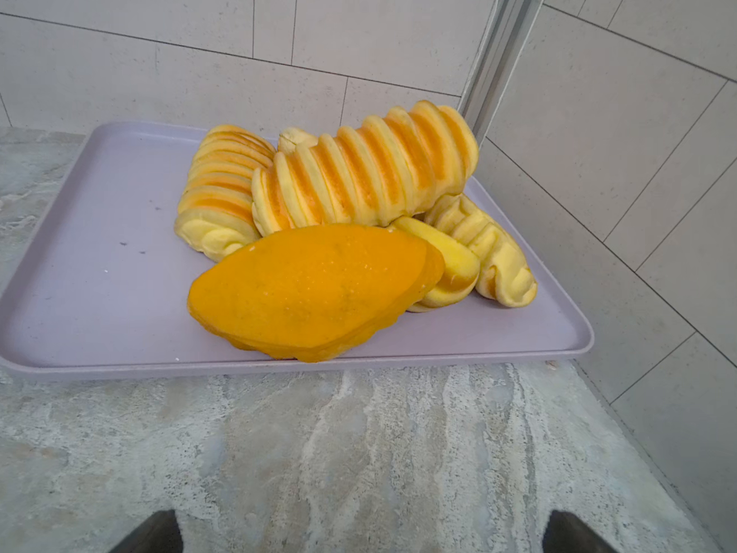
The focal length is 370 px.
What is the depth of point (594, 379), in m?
0.34
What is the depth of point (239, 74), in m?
0.37
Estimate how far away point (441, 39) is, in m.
0.40
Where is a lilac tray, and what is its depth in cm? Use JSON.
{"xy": [85, 315], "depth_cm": 21.0}
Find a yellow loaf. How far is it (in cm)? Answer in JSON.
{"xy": [372, 176], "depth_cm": 22.2}
